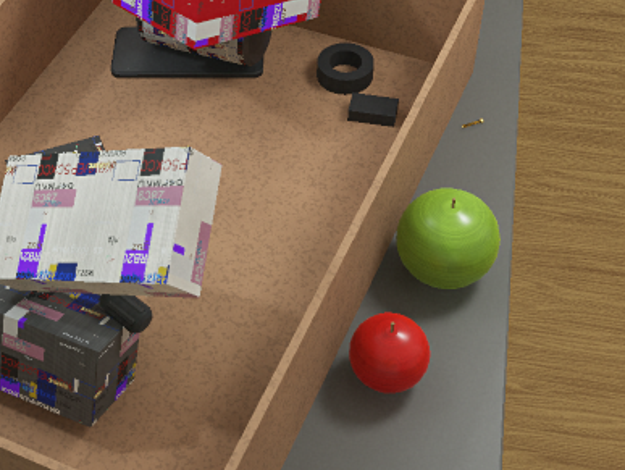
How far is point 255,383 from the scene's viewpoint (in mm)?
932

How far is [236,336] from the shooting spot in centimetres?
96.0

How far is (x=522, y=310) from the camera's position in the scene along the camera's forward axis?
180.3 cm

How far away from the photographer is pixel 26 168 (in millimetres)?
863

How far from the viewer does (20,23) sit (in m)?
1.090

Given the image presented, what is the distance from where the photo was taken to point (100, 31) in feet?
3.948

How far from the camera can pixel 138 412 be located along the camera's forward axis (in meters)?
0.911

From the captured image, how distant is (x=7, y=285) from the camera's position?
0.870 m

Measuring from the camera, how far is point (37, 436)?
0.895 m
